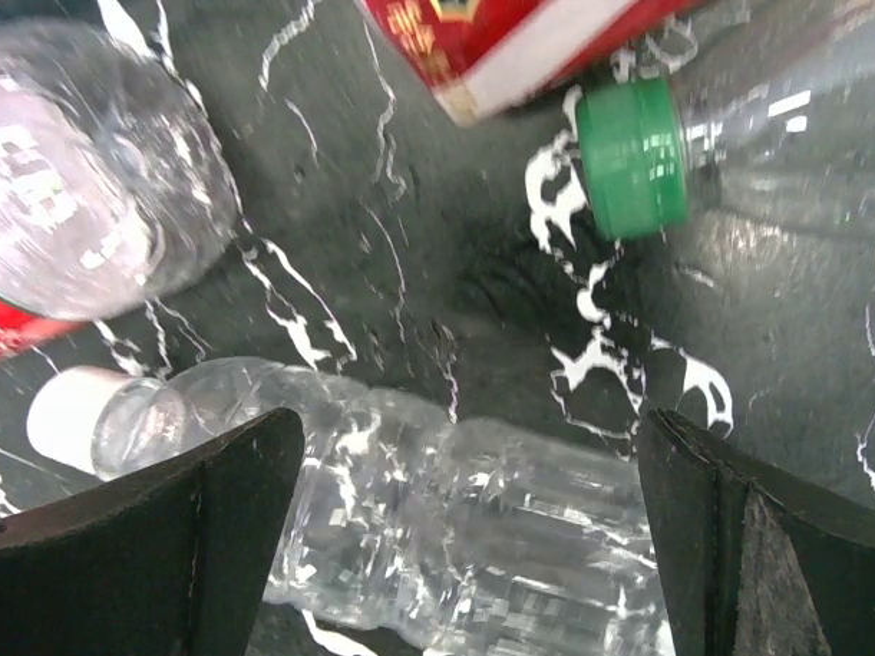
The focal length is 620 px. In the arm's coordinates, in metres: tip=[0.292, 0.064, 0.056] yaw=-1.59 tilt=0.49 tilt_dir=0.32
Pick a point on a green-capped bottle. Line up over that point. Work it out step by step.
Green-capped bottle: at (825, 129)
Where the gripper would land: (497, 347)
Gap right in the image ≈ 0.070 m
Gap up in the image ≈ 0.067 m
Image right, in the arm's axes = (cos(yaw), sin(yaw)) = (cos(-1.59), sin(-1.59)) = (-0.019, -1.000)
Image up, in the arm's axes = (-sin(yaw), cos(yaw)) = (1.000, -0.019)
Move = gap right · image right + gap up · image up = 0.070 · (-0.019, -1.000) + 0.067 · (1.000, -0.019) = (0.066, -0.071) m
Goal = tip + move = (0.292, 0.064) + (0.066, -0.071) = (0.358, -0.007) m
Distance to move = √(0.066² + (-0.071)²) = 0.097 m
Lined up before moving (within 0.02 m)? 0.097 ≥ 0.02, so no
